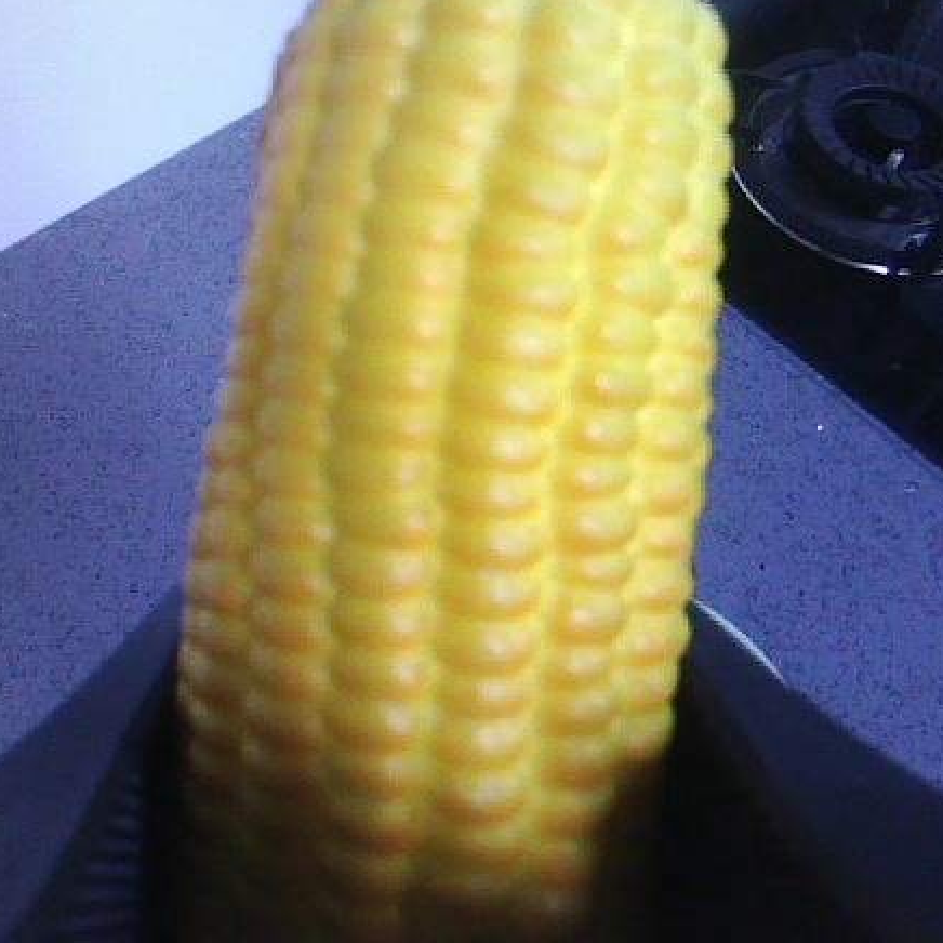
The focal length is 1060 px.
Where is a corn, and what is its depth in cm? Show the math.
Position in the image: (440, 569)
Edges: (219, 404), (708, 442)
Size in pixels = sqrt((708 - 219)^2 + (442 - 404)^2) = 490 px
Actual size ≈ 4.2 cm
Distance from the camera = focal length * actual size / size in pixels = 1060 * 4.2 / 490 = 9.1 cm
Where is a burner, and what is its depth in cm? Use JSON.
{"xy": [866, 154], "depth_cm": 60.9}
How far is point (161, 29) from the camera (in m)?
0.56
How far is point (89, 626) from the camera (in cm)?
47.1
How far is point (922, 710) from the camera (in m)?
0.47
